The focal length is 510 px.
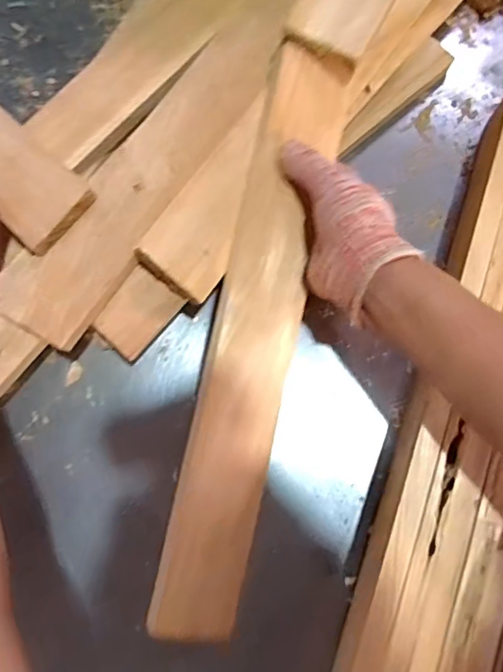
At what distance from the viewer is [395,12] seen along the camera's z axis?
464 mm

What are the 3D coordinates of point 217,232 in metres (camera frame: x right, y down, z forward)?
(-0.027, -0.084, 0.415)

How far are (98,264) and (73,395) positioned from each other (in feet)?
0.45

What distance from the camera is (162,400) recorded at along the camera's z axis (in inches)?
18.95

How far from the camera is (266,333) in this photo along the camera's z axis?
1.368 ft

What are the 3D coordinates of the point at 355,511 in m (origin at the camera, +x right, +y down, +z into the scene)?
(0.093, 0.157, 0.455)

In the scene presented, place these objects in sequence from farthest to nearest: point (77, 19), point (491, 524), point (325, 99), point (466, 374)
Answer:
point (77, 19)
point (325, 99)
point (491, 524)
point (466, 374)

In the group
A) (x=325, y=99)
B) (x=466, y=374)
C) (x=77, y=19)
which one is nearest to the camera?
(x=466, y=374)

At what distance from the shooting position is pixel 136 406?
1.567 feet

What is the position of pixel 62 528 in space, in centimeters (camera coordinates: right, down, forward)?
(-17.0, 17.3, 45.8)

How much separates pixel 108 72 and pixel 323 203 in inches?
10.22

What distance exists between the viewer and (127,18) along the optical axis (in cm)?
51.0

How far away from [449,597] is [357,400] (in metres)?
0.17

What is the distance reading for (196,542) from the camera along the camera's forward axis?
1.315ft

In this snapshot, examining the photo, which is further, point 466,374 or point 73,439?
point 73,439

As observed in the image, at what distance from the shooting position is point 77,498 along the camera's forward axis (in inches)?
18.22

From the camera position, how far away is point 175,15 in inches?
19.53

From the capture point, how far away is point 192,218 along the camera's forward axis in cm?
41.1

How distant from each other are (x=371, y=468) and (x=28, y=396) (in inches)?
12.67

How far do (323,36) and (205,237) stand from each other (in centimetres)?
18.4

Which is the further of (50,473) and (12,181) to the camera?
(50,473)

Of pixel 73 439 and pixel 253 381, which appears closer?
pixel 253 381

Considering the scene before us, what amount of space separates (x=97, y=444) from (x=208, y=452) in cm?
12.7
